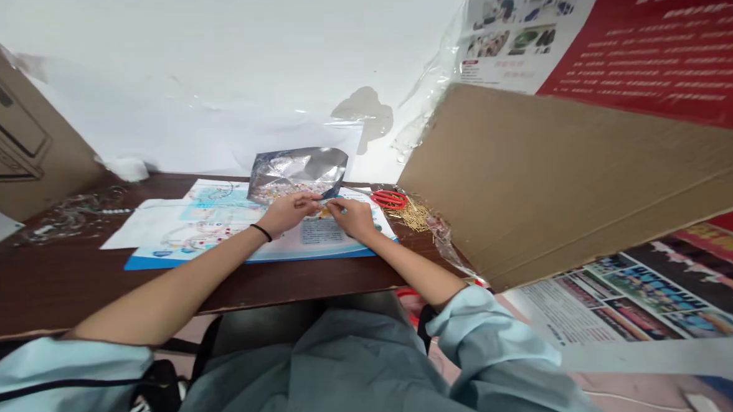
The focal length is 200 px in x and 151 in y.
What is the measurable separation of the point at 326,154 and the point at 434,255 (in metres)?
0.403

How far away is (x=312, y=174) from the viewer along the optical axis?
52.0 centimetres

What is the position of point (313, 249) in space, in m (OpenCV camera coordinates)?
(-0.096, 0.102, 0.352)

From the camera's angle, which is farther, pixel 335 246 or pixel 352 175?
pixel 352 175

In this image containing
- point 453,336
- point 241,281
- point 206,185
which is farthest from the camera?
point 206,185

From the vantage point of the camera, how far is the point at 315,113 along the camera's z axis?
424 millimetres

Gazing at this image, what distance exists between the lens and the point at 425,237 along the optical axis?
17.63 inches

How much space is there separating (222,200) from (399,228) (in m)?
0.392

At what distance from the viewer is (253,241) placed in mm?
279

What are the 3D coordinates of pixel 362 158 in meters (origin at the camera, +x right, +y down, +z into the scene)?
(-0.010, -0.170, 0.537)

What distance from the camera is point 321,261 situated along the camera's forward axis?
1.102 ft

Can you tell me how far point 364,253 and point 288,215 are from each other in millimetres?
163

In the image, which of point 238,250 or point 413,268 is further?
point 413,268

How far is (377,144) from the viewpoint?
0.517 metres

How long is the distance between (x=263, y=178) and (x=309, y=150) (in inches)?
5.49

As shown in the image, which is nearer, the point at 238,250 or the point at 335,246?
the point at 238,250

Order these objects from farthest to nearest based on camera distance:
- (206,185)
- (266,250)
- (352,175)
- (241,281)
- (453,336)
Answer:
(352,175) > (206,185) > (266,250) > (241,281) > (453,336)

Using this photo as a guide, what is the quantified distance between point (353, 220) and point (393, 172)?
0.323m

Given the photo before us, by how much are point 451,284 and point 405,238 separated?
0.156 meters

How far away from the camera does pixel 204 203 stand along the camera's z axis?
15.48 inches

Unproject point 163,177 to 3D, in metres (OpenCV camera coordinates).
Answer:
(-0.495, -0.092, 0.470)

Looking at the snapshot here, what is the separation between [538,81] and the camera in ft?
0.970

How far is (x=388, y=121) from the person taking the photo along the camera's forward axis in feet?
1.560
